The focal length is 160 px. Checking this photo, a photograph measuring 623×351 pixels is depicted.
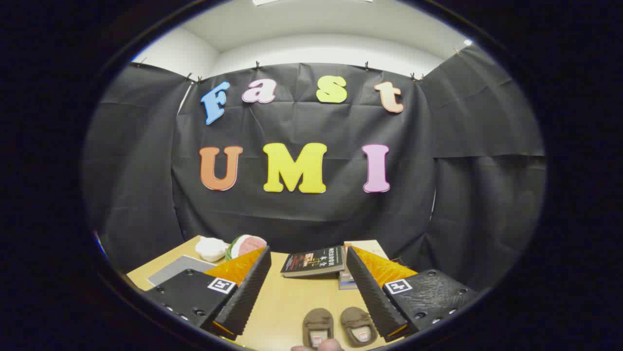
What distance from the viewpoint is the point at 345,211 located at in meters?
0.852

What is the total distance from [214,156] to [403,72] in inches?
62.90

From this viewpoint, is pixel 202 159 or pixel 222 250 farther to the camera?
pixel 202 159

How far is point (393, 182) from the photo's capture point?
85.6 centimetres

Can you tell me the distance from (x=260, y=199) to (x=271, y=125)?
0.496 metres

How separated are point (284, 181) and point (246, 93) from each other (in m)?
0.736

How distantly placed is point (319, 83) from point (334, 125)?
35.7 cm

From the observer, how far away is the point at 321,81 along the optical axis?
0.826m

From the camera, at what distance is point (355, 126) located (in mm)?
852

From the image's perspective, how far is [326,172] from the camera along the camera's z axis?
0.855 m

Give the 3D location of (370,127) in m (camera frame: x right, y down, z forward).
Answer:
(0.325, -0.343, 0.854)

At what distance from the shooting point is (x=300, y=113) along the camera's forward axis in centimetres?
84.3

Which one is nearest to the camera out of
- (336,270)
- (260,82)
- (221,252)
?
(336,270)

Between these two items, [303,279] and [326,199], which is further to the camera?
[326,199]

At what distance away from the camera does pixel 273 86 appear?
827mm

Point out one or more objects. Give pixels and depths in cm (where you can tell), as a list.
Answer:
- watermelon-slice toy (246, 245): 57.6 cm
- light wooden table (287, 302)

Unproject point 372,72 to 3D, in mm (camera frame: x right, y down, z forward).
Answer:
(418, -896, 840)

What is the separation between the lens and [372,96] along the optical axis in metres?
0.848
